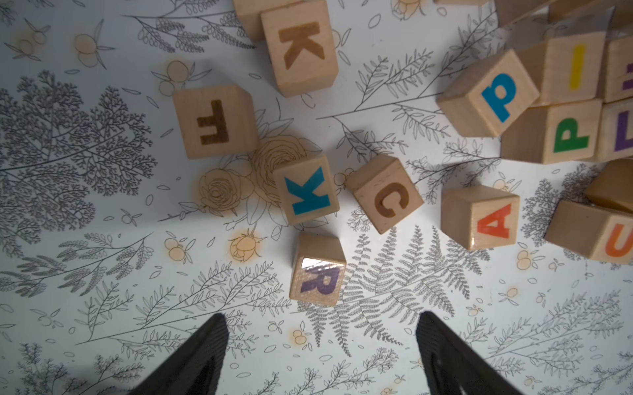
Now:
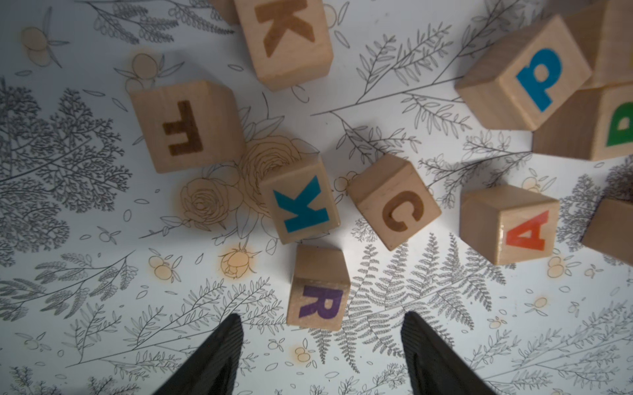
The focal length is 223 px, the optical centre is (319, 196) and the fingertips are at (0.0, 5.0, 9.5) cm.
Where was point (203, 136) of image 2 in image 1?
[230, 130]
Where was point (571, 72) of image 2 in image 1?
[524, 93]
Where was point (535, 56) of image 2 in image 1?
[495, 78]
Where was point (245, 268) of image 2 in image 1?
[251, 252]
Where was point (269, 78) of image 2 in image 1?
[286, 86]
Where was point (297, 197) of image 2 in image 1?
[304, 184]
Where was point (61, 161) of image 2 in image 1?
[95, 149]
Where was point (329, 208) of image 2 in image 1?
[331, 195]
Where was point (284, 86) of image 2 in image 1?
[295, 94]
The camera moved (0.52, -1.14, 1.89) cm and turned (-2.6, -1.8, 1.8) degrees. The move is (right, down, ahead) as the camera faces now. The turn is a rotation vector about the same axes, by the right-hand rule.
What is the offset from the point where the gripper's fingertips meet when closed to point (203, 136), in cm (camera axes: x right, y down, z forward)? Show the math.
Match in image 1: (230, 130)
Lens distortion: small
Without the rotation = (230, 130) rotated by (2.6, 1.8, -1.8) degrees = (235, 122)
Parallax in x = 235 - 203 = 32 px
Pixels from centre = 235 - 319 = -84 px
Depth = (focal length * move right - pixels from centre * move ahead) / parallax = (223 * 0.52 - (-84) * 1.89) / 32 = (115.96 - (-158.76)) / 32 = 274.72 / 32 = 8.6 cm
Right of the camera = (x - centre x) * depth / focal length = (203 - 319) * 8.6 / 223 = -4.5 cm
Down from the camera = (y - centre y) * depth / focal length = (136 - 196) * 8.6 / 223 = -2.3 cm
Offset = (right, down, depth) - fingertips = (-4.5, -2.3, 8.6) - (0.0, 5.0, 9.5) = (-4.5, -7.3, -0.9) cm
Between the fingers? no
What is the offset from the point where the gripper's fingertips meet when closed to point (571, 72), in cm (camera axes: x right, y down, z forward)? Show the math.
Match in image 1: (524, 93)
Lens distortion: small
Without the rotation = (524, 93) rotated by (2.6, 1.8, -1.8) degrees = (539, 70)
Parallax in x = 539 - 571 = -32 px
Pixels from centre = 539 - 319 = 220 px
Depth = (focal length * move right - pixels from centre * move ahead) / parallax = (223 * 0.52 - 220 * 1.89) / (-32) = (115.96 - 415.8) / (-32) = -299.84 / (-32) = 9.4 cm
Right of the camera ≈ 10.7 cm
Down from the camera ≈ -4.9 cm
Offset = (right, down, depth) - fingertips = (10.7, -4.9, 9.4) - (0.0, 5.0, 9.5) = (10.7, -9.9, -0.1) cm
Between the fingers? no
